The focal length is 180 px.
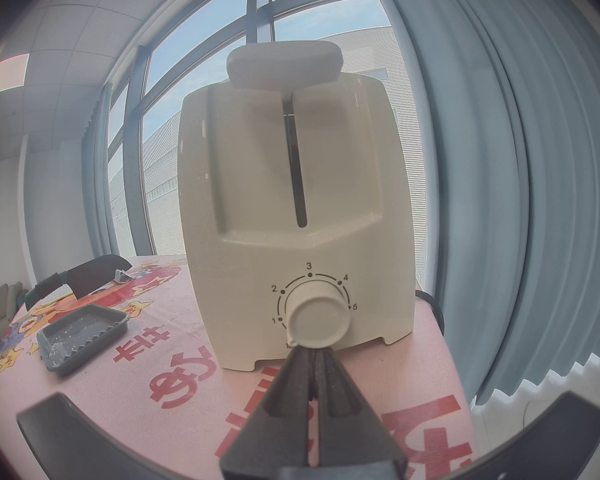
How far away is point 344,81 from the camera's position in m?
0.08

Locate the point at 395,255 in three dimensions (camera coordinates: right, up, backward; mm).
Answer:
(51, -8, -91)

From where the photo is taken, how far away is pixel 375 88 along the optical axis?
0.257 ft

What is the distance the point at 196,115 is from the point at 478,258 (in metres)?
0.54

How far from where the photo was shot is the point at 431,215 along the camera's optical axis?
384 mm

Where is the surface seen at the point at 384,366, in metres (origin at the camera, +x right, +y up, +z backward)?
(0.045, -0.068, -0.080)

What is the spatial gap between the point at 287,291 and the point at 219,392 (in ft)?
0.23

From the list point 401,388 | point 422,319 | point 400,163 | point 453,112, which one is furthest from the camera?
point 453,112

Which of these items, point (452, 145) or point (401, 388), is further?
point (452, 145)

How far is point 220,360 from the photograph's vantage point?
0.09 meters

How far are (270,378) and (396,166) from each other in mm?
134

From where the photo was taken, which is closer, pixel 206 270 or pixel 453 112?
pixel 206 270

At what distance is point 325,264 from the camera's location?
0.09 metres

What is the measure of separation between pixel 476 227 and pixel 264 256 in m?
0.48

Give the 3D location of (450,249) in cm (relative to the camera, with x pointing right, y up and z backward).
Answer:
(36.9, -2.1, -37.1)

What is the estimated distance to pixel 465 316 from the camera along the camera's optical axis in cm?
35.0

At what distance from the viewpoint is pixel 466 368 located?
336mm

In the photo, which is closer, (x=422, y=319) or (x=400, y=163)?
(x=400, y=163)

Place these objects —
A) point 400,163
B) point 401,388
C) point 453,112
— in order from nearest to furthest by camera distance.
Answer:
point 401,388, point 400,163, point 453,112

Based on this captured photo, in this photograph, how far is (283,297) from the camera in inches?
3.37

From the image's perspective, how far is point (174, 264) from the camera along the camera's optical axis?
42.6 centimetres

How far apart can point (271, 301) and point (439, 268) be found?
19.51 inches

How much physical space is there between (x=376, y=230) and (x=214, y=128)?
9.3 centimetres
